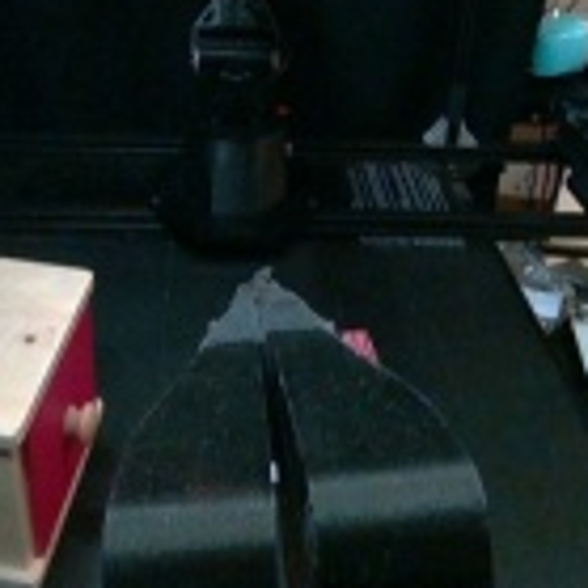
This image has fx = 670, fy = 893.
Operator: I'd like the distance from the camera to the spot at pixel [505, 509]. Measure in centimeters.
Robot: It's roughly 7.5 cm from the lens.
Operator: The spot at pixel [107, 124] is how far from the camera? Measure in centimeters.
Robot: The spot at pixel [107, 124] sits about 86.8 cm away.
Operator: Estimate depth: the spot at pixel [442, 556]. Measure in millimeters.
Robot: That's 74 mm.
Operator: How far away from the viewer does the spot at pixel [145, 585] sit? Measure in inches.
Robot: Roughly 2.8 in.
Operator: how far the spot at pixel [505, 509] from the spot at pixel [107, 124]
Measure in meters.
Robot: 0.860 m or so.
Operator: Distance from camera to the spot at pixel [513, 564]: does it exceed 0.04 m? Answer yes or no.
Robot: yes
